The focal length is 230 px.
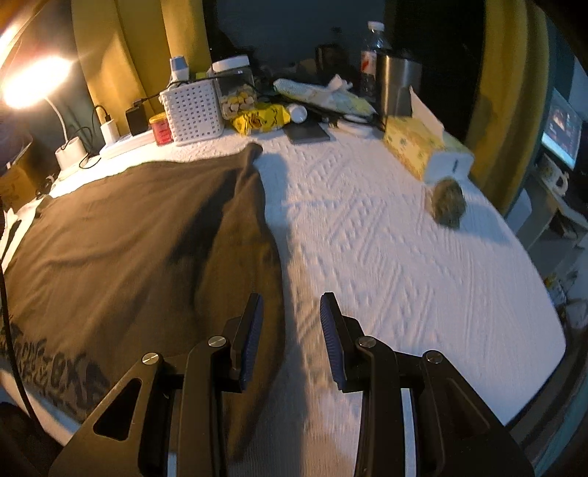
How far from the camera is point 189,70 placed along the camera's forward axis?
1.003 ft

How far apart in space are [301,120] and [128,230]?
0.319 meters

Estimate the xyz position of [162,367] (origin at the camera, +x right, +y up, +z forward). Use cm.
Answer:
(-4.5, -4.5, 6.2)

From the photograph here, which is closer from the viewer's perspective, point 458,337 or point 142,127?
point 458,337

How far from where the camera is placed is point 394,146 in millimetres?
293

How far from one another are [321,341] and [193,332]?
88mm

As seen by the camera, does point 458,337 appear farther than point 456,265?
No

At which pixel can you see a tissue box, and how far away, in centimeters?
(423,147), 23.1 centimeters

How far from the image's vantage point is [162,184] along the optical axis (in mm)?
257

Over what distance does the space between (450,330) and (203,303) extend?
189 millimetres

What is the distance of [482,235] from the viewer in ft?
0.623

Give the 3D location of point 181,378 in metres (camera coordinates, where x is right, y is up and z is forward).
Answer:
(-0.038, -0.048, 0.061)

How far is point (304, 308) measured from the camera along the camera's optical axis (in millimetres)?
156

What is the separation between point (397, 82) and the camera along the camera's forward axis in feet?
0.924

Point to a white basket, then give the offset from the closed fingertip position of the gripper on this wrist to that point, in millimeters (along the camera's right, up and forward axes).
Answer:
[193,110], offset (-170, 261, 192)

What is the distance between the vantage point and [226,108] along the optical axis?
1.104ft

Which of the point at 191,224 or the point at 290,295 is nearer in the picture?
the point at 290,295

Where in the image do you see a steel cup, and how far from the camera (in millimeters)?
[399,86], 285 millimeters

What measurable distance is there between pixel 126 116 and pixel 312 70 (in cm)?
55.6

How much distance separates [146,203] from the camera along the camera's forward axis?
0.235m
